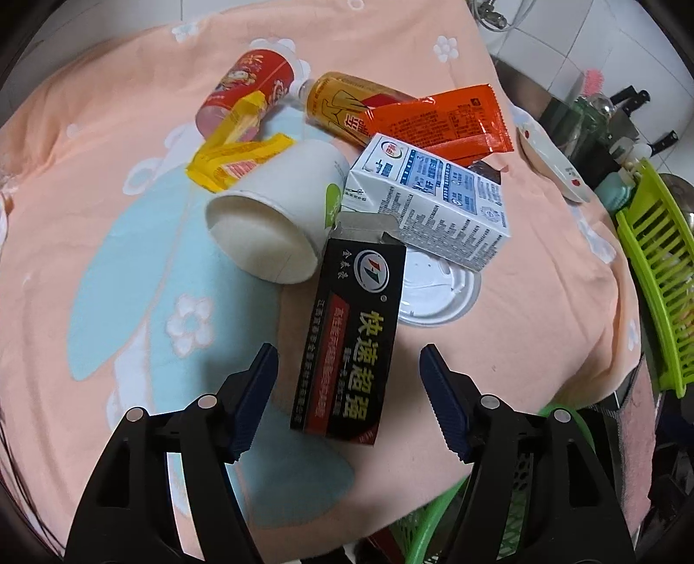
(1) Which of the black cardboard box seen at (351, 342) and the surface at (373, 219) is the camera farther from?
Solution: The surface at (373, 219).
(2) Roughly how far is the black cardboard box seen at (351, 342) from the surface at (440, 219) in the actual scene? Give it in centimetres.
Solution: 8.8 cm.
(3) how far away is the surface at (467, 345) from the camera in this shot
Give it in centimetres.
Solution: 17.2 cm.
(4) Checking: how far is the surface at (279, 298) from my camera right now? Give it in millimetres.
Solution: 165 mm.
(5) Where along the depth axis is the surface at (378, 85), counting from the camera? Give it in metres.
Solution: 0.208 m.
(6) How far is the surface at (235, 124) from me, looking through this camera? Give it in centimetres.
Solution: 18.2 cm.
